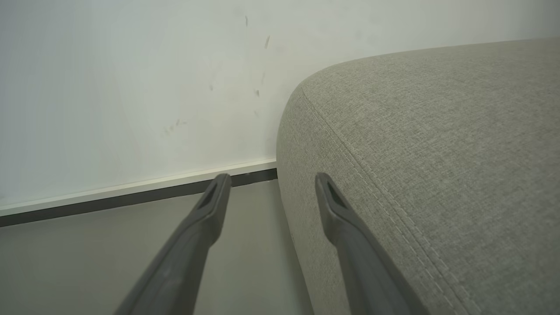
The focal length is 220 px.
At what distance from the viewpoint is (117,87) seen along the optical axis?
0.397m

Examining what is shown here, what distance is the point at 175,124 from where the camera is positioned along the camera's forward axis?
0.460 metres

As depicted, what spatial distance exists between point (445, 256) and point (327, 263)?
0.094 m

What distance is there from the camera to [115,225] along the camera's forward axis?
1.752 feet

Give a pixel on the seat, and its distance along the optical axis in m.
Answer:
(437, 131), 0.147 m

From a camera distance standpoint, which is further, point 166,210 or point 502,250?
point 166,210

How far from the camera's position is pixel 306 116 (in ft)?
0.815

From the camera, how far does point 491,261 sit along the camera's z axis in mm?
92

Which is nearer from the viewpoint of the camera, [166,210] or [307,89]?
[307,89]

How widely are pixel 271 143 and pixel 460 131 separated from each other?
0.410 m

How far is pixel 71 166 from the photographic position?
0.483 m

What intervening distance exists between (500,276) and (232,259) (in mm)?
433

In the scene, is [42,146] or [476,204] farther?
[42,146]

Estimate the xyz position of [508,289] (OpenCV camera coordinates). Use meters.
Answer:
(0.097, 0.049, 0.084)

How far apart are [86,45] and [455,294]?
553mm

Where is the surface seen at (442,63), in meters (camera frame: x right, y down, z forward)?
(0.174, -0.118, 0.222)

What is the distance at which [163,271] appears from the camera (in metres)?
0.063

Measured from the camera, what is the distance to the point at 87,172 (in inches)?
19.65
